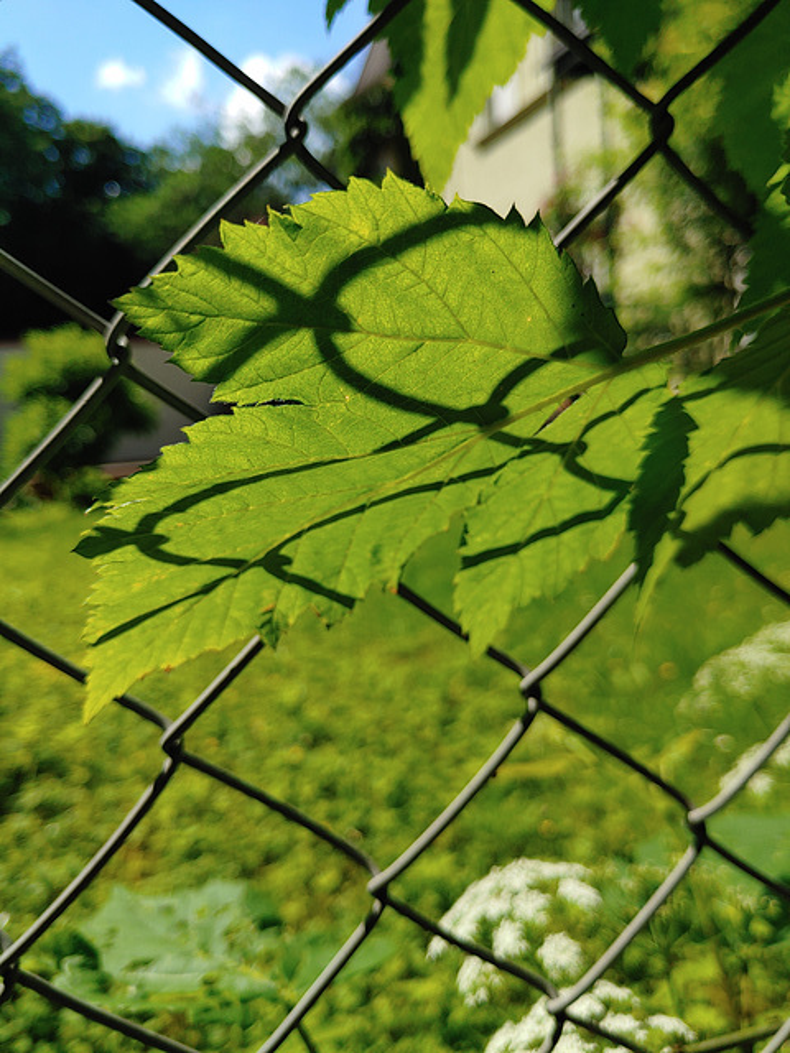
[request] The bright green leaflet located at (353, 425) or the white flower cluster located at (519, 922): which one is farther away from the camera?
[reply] The white flower cluster
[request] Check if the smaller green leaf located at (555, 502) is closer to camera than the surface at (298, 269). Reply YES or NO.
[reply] NO
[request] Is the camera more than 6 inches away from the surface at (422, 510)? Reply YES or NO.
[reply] YES
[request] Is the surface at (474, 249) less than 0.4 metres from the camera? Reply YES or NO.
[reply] YES
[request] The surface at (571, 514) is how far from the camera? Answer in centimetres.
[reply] 26.8 centimetres
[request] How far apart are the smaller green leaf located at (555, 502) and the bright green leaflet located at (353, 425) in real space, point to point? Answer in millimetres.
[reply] 51 millimetres
